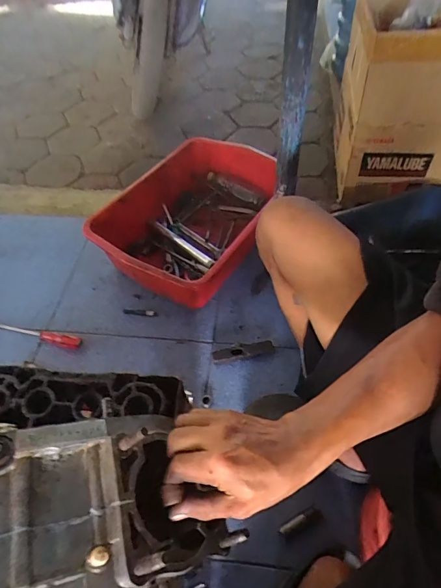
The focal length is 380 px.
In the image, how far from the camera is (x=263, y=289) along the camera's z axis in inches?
38.20

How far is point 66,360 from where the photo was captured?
2.808 feet

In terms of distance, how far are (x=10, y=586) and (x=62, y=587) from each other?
1.34 inches

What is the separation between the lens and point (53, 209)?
1.174 m

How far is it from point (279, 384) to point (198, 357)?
0.184 meters

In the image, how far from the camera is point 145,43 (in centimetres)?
127.1

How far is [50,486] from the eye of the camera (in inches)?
12.05

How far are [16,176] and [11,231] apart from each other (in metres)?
0.427

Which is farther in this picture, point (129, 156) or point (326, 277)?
point (129, 156)

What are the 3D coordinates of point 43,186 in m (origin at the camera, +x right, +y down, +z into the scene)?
(-0.599, -0.364, 1.279)

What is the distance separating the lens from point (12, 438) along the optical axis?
306 millimetres

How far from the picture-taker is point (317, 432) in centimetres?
32.7

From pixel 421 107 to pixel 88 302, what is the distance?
2.992 ft

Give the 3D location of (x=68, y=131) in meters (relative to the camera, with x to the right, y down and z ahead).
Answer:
(-0.581, -0.621, 1.449)

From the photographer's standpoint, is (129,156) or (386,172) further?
(129,156)

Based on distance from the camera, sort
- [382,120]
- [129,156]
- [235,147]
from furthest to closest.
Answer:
[129,156], [235,147], [382,120]

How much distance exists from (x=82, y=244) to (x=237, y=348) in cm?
51.5

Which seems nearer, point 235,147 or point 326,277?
point 326,277

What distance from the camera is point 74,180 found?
1277mm

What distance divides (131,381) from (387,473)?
0.337 metres

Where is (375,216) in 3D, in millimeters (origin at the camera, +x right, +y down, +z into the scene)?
(378, -190, 923)

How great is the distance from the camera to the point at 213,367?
816 mm

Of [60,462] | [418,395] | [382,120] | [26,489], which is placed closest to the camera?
[26,489]
